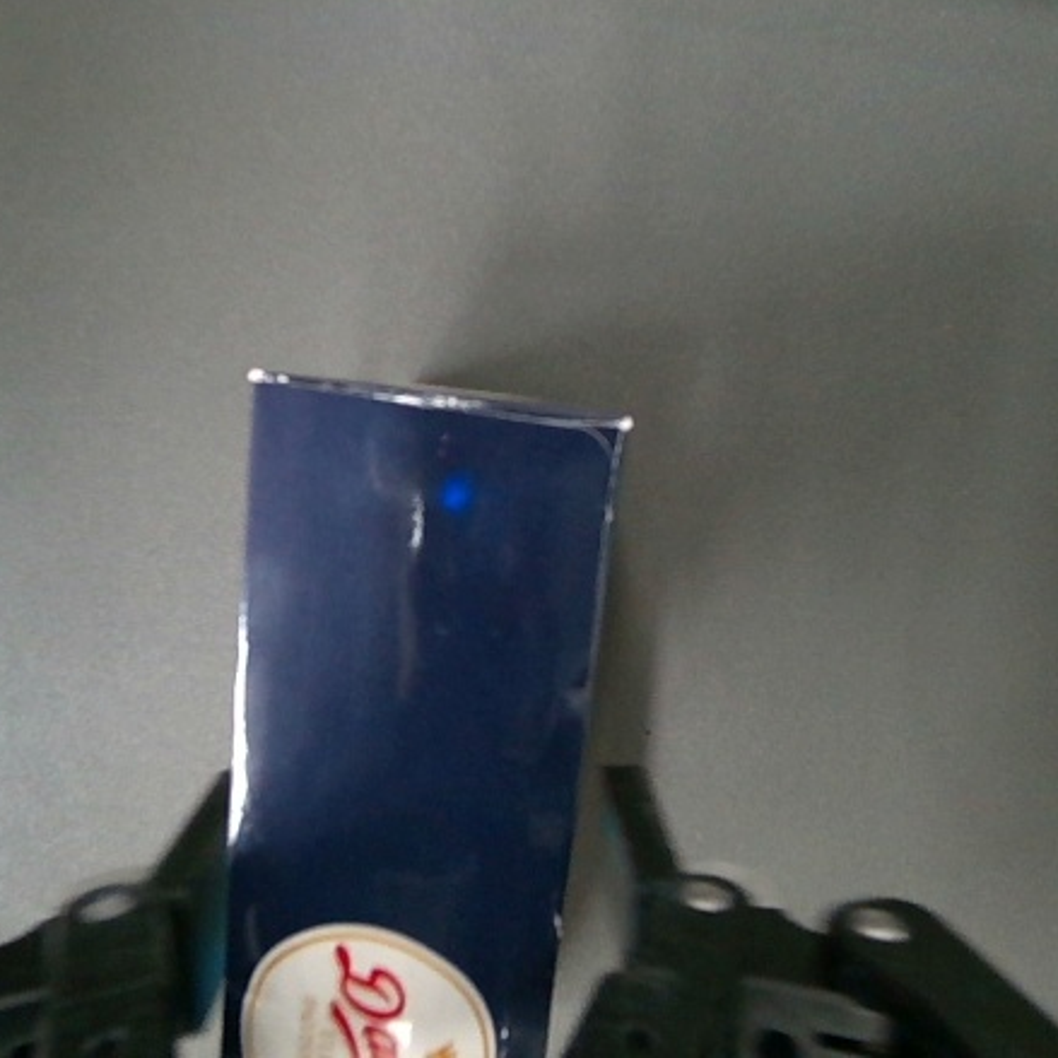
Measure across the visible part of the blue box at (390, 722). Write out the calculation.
Actual span ≈ 3.9 cm
Endpoints: (234, 714), (585, 732)
Span in pixels = √((585 − 234)² + (732 − 714)²) = 351 px
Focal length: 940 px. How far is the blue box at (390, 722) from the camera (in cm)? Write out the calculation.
Distance = focal length × actual span ÷ span in pixels = 940 × 3.9 ÷ 351 = 10.4 cm
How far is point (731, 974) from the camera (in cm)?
9.7
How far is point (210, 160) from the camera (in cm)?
20.9
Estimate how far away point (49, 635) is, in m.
0.221
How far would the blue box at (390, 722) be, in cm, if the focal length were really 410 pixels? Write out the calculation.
Distance = focal length × actual span ÷ span in pixels = 410 × 3.9 ÷ 351 = 4.6 cm
